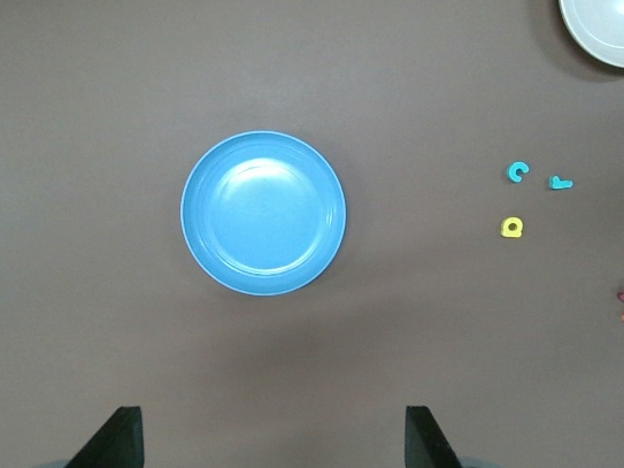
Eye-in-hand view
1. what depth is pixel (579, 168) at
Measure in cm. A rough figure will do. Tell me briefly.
That's 56 cm.
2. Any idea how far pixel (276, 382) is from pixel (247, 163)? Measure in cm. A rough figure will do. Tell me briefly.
Straight line: 29 cm.
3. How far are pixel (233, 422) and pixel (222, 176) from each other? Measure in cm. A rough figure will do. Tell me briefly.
roughly 33 cm
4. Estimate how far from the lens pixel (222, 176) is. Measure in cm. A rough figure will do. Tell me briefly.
Somewhere near 54 cm.
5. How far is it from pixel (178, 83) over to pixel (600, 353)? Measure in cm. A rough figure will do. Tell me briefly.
About 64 cm apart.
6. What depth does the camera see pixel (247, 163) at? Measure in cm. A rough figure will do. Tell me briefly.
Close to 54 cm.
